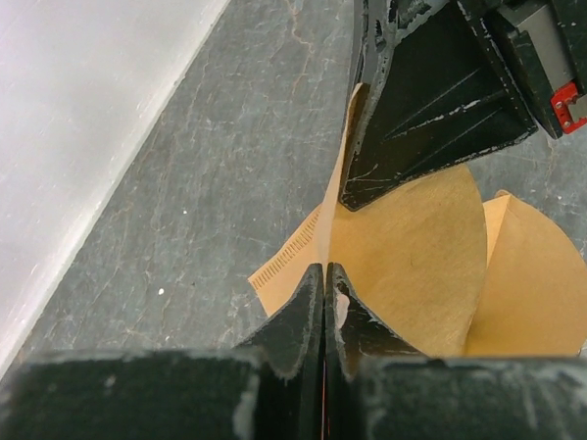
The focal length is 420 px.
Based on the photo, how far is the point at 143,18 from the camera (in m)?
0.571

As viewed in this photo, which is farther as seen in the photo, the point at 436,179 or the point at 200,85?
the point at 200,85

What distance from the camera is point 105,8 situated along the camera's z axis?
20.88 inches

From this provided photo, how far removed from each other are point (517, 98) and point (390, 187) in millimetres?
60

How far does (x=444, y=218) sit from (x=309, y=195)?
0.316 metres

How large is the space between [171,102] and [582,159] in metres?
0.513

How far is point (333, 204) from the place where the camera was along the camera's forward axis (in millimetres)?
180

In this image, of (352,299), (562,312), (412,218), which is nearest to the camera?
(352,299)

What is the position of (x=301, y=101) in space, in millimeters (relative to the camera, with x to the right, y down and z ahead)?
(11, -147, 526)

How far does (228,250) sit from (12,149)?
0.267 meters

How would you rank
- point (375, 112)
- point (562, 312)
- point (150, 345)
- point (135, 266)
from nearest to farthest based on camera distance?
point (375, 112) → point (562, 312) → point (150, 345) → point (135, 266)

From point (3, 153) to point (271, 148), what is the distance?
0.296m

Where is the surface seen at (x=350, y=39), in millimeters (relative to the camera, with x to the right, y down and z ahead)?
(73, -229, 534)

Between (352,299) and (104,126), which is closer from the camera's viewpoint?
(352,299)

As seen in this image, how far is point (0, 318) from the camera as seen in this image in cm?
54.9

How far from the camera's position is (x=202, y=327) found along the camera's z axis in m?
0.465

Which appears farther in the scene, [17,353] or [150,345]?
[17,353]

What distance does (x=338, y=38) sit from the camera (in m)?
0.542

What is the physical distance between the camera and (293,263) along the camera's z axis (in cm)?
20.1

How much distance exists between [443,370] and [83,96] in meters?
0.601

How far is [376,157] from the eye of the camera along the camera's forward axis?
0.526 feet

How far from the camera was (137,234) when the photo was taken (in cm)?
54.5

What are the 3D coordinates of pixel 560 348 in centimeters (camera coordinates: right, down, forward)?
(12.6, 6.1, 18.9)
